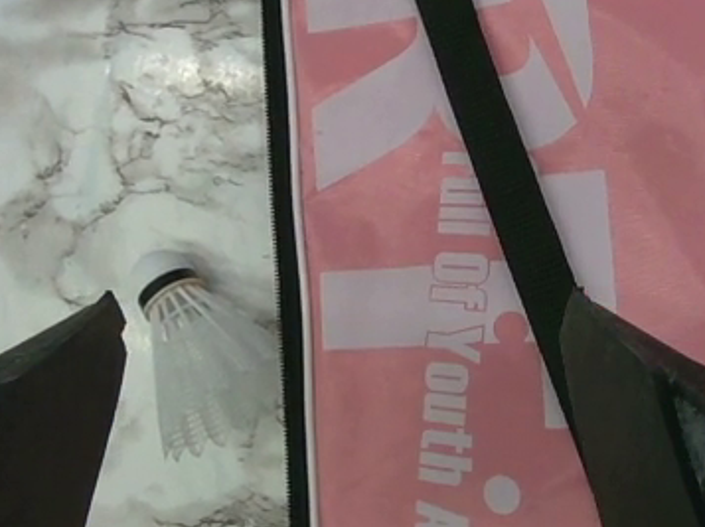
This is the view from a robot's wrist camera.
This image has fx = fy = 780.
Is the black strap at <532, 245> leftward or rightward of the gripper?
right
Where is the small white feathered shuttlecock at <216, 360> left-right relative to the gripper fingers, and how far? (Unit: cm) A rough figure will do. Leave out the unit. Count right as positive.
-6
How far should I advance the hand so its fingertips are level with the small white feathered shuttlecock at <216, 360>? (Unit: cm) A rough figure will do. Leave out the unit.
8
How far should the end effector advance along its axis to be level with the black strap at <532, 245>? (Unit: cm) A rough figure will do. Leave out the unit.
7
